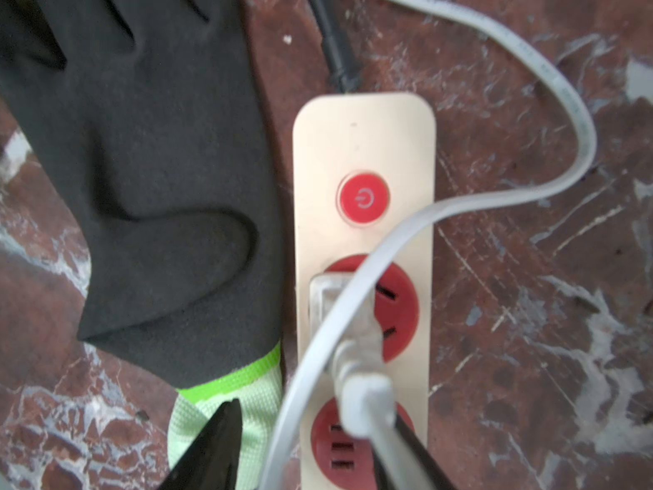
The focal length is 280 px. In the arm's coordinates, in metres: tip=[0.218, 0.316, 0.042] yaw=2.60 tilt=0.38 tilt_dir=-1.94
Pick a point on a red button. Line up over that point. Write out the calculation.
Red button: at (363, 197)
Spot straight below the gripper: (306, 402)
Gap right in the image ≈ 0.018 m
Gap up in the image ≈ 0.067 m
Image right, in the arm's axes = (cos(yaw), sin(yaw)) = (cos(2.60), sin(2.60)) = (-0.857, 0.516)
Image up, in the arm's axes = (-sin(yaw), cos(yaw)) = (-0.516, -0.857)
Move = gap right × image right + gap up × image up = 0.018 × (-0.857, 0.516) + 0.067 × (-0.516, -0.857) = (-0.050, -0.048) m
Goal = tip + move = (0.218, 0.316) + (-0.050, -0.048) = (0.168, 0.268) m
Length of the move = √((-0.050)² + (-0.048)²) = 0.069 m
Lined up before moving (within 0.02 m)? 0.069 ≥ 0.02, so no
